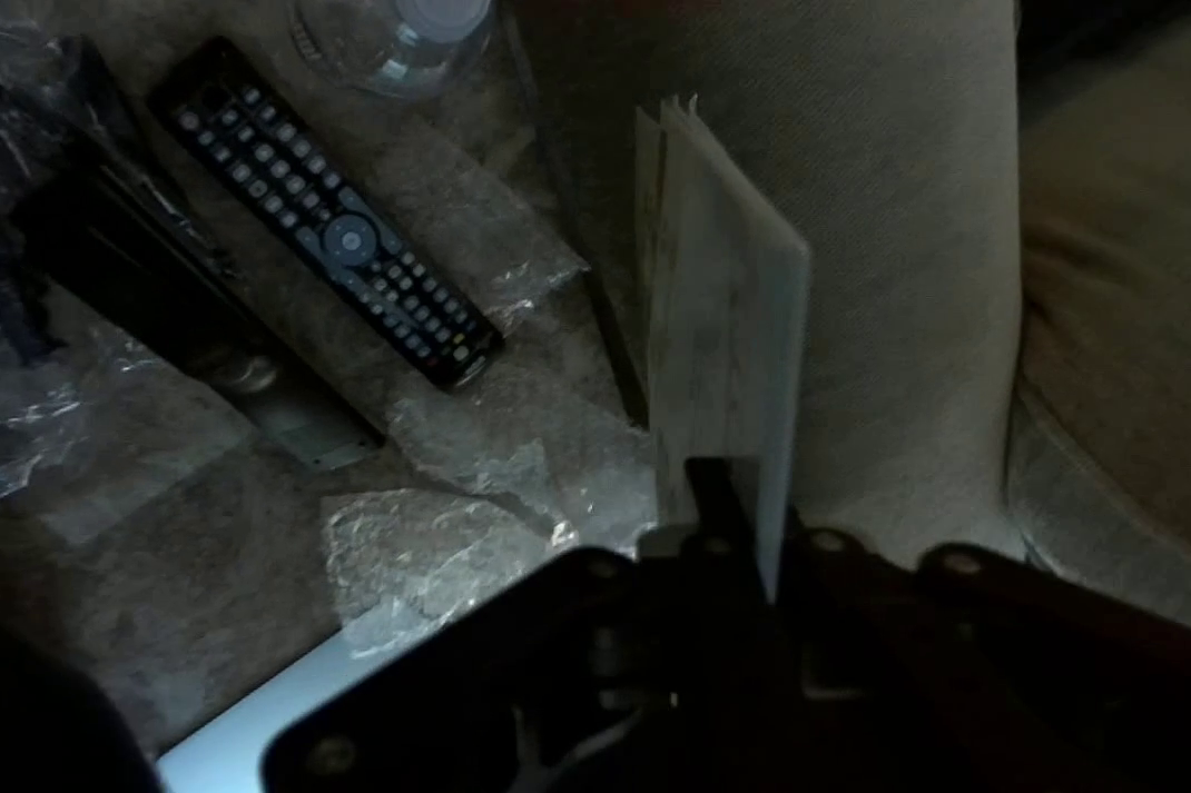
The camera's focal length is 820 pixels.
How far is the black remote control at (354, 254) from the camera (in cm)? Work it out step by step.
Actual size ≈ 20.3 cm
Edges: (179, 64), (469, 378)
Size in the image = √((469 - 179)² + (378 - 64)²) = 427 px
Depth = focal length × actual size / size in the image = 820 × 20.3 / 427 = 39.0 cm
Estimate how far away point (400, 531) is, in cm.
49.6
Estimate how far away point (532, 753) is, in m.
0.109
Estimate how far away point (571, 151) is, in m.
0.433
